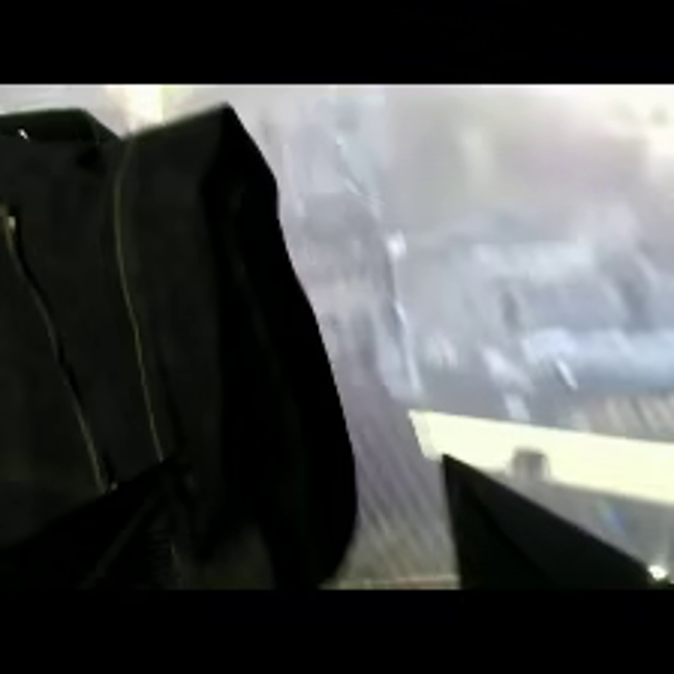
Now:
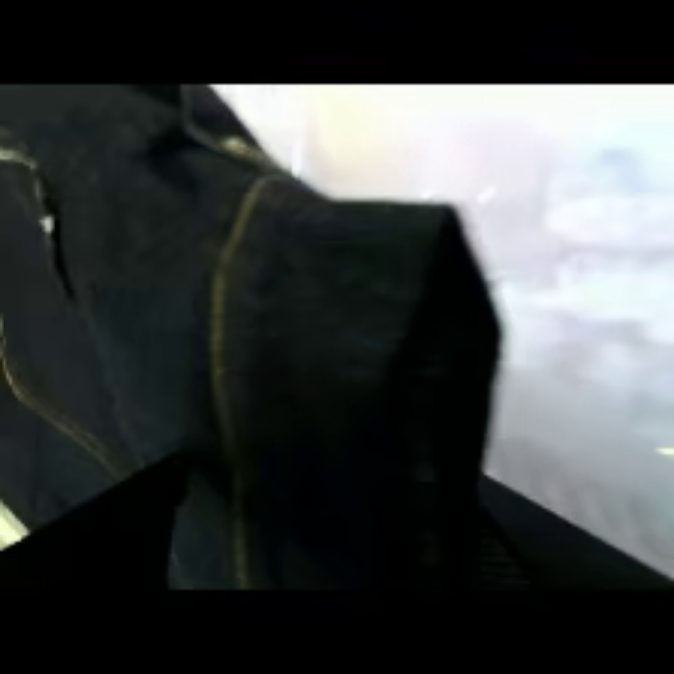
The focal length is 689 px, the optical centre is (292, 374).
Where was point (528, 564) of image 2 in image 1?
on the gripper
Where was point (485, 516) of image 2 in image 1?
on the gripper
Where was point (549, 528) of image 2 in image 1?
on the gripper
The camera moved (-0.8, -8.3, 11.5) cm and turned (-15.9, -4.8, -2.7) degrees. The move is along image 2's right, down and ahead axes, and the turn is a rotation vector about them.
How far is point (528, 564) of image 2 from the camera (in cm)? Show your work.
In image 1: it moves with the camera, so can't triangulate
Depth by eye ≈ 11.9 cm
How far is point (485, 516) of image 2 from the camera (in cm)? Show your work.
In image 1: it moves with the camera, so can't triangulate
Depth by eye ≈ 13.3 cm
